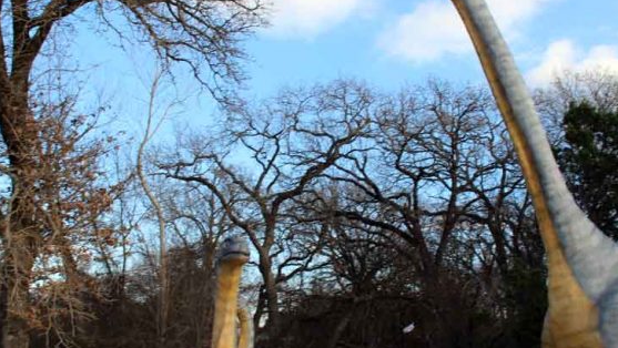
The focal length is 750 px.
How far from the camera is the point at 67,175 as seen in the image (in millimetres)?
11026

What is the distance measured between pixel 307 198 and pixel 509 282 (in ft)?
22.1

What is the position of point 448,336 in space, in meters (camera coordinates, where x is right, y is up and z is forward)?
(2.81, -3.26, 14.93)

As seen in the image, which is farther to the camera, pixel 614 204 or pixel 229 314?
pixel 614 204

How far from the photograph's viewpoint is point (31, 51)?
1394 cm

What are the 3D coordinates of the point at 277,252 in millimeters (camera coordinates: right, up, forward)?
(-784, -1974, 18759)

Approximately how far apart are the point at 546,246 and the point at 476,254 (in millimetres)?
12719

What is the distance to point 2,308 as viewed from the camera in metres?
12.8

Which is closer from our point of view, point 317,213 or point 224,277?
point 224,277

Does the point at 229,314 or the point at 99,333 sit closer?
the point at 229,314

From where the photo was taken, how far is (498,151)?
17.5 metres

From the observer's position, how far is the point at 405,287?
17196 millimetres

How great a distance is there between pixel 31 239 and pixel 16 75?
3929 millimetres

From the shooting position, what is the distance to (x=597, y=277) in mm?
4446

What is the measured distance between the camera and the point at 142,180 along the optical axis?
644 inches

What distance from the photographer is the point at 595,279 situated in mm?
4438

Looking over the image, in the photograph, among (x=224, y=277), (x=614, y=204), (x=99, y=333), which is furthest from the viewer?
(x=99, y=333)

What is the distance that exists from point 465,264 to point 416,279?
1162 mm

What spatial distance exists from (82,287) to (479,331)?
8.09m

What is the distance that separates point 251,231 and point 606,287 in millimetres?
14047

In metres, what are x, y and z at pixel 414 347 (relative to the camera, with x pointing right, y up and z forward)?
(2.38, -3.93, 16.79)

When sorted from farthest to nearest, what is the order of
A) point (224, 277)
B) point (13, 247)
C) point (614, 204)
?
1. point (614, 204)
2. point (13, 247)
3. point (224, 277)

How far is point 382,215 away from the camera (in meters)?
18.1
